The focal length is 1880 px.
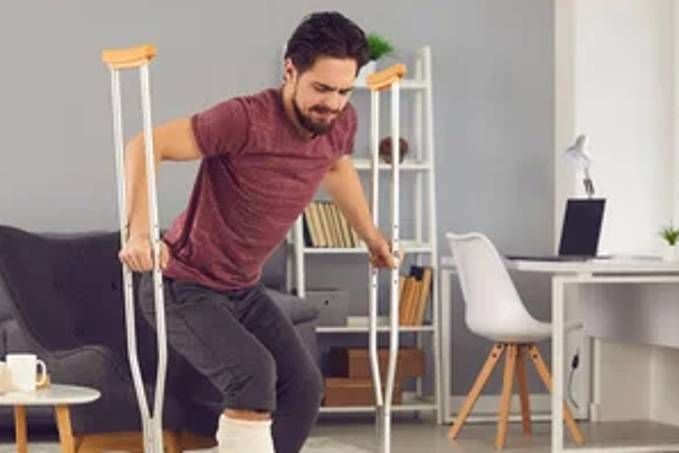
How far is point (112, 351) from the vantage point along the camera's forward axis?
4.74 metres

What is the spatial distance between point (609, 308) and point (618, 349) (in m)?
0.34

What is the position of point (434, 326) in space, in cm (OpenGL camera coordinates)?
(40, -42, -797)

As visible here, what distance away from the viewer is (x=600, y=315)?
7.90 metres

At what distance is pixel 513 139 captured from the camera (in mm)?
8442

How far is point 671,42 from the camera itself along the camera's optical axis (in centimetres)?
823

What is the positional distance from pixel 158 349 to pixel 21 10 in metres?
3.74

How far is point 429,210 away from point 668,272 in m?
1.46

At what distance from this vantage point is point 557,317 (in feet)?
22.2

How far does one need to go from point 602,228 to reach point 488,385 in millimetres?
882

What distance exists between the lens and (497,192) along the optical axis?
27.7 feet

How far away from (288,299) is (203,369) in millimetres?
3035

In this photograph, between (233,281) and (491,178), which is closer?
(233,281)

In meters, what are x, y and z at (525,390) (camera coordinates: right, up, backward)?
(0.73, -0.65, -7.47)

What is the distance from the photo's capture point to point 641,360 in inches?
320

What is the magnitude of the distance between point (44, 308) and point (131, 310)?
0.62 m

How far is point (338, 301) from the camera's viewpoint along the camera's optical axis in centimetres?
783

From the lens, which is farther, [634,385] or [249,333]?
[634,385]

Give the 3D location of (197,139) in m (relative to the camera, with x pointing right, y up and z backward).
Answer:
(-0.32, 0.20, -4.27)

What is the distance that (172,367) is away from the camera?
4.55m
